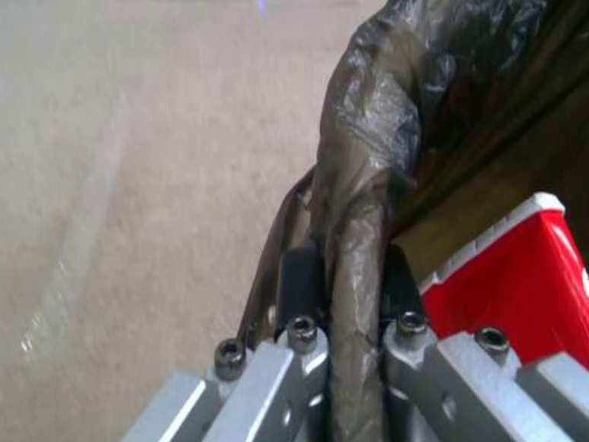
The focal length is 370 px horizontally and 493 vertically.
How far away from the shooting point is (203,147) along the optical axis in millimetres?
653

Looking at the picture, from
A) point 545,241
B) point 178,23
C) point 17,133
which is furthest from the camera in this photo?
point 178,23

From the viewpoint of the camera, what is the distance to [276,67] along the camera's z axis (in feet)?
2.749

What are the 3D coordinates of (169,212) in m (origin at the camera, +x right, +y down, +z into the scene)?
(-0.184, -0.010, 0.555)

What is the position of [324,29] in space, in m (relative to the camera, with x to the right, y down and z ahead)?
(0.081, -0.382, 0.985)

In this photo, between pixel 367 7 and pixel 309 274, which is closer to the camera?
pixel 309 274

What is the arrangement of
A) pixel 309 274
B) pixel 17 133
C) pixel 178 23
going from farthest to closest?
pixel 178 23, pixel 17 133, pixel 309 274

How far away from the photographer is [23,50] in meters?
0.828

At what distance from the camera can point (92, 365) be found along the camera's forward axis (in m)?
0.410

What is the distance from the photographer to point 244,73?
0.816m

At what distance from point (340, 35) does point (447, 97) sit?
0.878 meters

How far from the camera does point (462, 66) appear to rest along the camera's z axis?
150 mm

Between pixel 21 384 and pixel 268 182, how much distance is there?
36.9cm

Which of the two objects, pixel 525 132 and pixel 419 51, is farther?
pixel 525 132

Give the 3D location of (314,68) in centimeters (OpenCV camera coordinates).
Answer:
(4.7, -26.1, 84.8)

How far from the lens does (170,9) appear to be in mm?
999

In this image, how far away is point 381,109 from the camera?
132mm

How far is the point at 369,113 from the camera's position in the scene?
13.1cm

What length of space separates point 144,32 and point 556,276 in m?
0.959

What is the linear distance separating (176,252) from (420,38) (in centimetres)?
43.1

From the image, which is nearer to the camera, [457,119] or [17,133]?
[457,119]

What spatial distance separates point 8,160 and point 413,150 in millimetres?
690

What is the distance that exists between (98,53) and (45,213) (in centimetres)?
40.8
